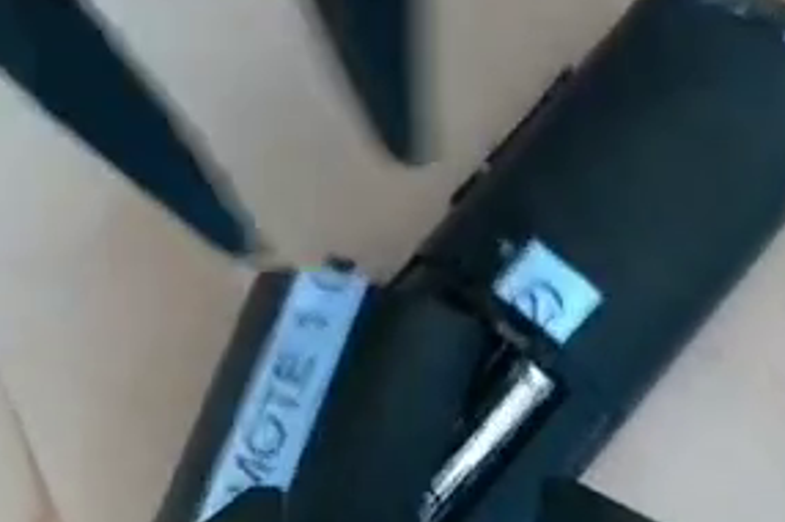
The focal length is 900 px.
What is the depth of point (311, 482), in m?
0.118
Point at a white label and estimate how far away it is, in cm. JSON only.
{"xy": [322, 303], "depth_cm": 12.5}
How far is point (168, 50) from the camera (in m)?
0.164
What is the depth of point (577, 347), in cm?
12.3
